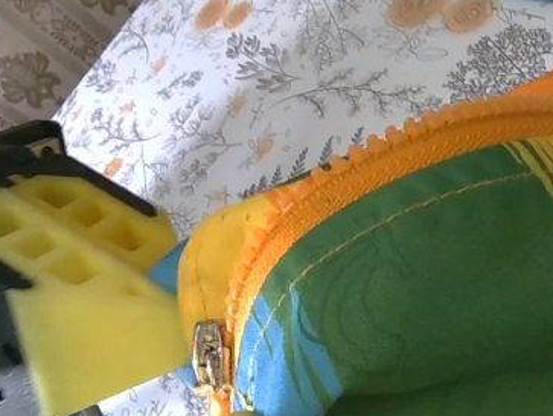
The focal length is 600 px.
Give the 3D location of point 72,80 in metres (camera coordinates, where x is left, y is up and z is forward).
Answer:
(0.245, 0.153, 0.704)

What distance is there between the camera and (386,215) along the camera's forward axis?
0.09 m

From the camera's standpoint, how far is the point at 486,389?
0.09 metres

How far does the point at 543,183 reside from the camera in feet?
0.33

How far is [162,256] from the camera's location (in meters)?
0.15

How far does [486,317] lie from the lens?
0.288 ft

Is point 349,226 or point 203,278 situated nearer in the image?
point 349,226

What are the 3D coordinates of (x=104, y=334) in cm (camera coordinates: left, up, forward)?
(3.7, -2.7, 12.7)

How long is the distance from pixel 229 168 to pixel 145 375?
0.28 m

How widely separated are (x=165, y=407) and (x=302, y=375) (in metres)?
0.28

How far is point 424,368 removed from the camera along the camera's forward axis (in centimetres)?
8.4

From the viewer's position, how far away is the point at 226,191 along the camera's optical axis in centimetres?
39.1

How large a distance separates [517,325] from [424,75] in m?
0.27

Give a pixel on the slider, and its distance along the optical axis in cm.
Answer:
(207,354), 10.1 cm

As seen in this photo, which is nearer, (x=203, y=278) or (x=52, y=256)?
(x=203, y=278)

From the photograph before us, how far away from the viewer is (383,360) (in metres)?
0.08

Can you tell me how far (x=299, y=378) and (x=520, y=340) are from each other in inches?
1.46

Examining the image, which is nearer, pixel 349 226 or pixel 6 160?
pixel 349 226
